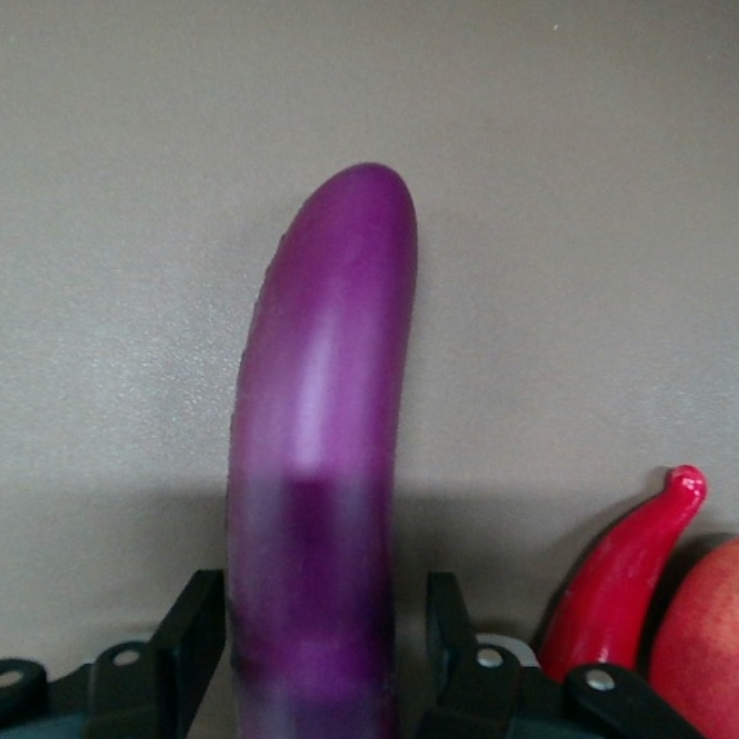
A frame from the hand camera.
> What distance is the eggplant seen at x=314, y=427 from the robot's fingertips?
Looks like 0.072 m.
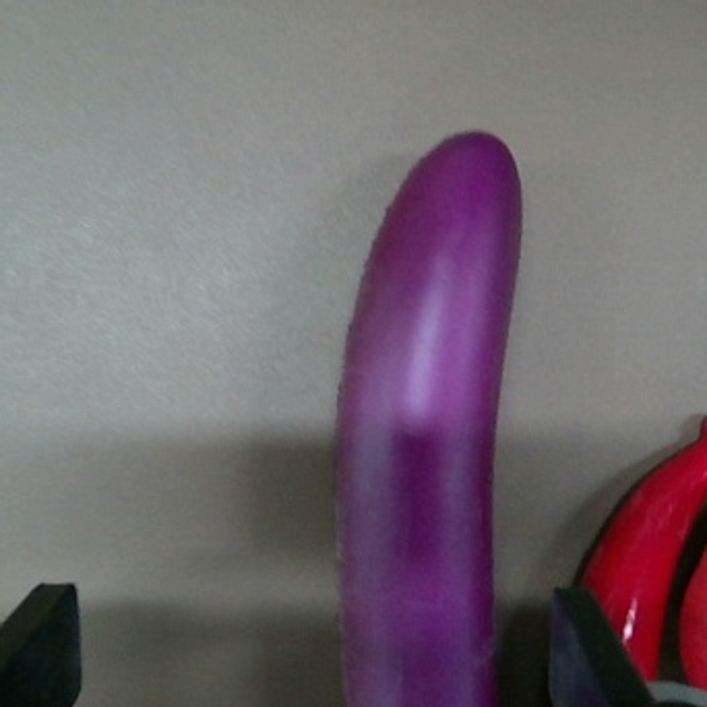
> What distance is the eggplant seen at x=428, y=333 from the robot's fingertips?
Looks like 0.062 m.
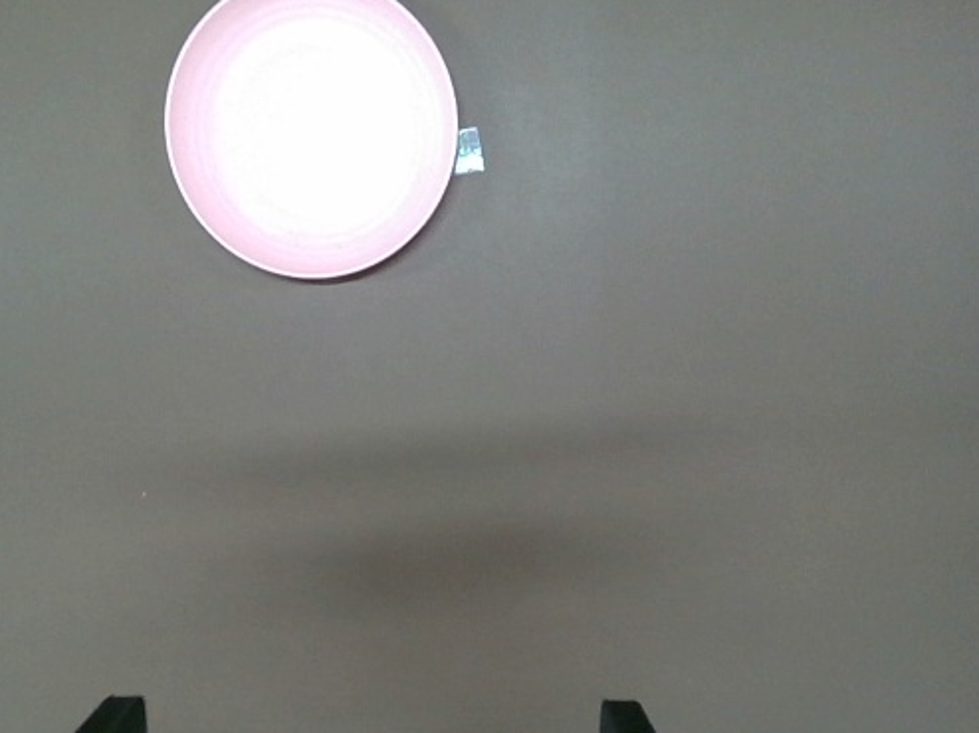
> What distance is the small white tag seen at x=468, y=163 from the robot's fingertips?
Looks like 0.446 m.
